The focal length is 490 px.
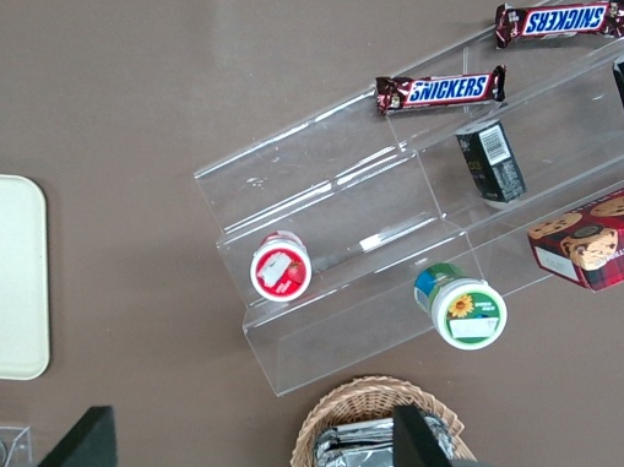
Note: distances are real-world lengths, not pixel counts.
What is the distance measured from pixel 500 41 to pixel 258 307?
1.254 feet

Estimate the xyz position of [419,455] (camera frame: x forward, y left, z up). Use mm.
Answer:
(112, -25, -51)

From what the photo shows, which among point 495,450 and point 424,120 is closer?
point 424,120

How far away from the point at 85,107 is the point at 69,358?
31.2 cm

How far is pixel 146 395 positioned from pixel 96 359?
0.08 m

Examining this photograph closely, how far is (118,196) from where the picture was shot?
57.0 cm

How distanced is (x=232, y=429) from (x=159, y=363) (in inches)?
5.02

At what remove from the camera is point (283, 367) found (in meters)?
0.52

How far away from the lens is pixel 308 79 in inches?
21.85

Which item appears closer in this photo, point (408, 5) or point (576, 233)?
point (576, 233)

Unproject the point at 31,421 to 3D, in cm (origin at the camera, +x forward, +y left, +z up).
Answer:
(61.8, 36.6, -24.5)

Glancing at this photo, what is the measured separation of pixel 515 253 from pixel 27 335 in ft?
1.91

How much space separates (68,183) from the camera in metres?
0.57

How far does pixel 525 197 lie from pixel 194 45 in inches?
15.24

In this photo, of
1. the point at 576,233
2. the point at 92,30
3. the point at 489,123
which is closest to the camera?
the point at 576,233

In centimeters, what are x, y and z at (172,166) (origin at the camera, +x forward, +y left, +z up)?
(56.5, 16.4, 7.9)

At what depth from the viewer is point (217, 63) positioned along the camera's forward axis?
0.55 meters

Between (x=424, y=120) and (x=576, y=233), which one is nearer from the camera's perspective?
(x=576, y=233)

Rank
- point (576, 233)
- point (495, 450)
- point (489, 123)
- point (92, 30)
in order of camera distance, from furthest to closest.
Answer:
point (495, 450) → point (92, 30) → point (489, 123) → point (576, 233)

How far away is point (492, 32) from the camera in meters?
0.55

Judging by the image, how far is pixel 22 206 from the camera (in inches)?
22.41

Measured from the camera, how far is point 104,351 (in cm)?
60.1

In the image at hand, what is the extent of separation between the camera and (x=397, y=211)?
58.6 centimetres
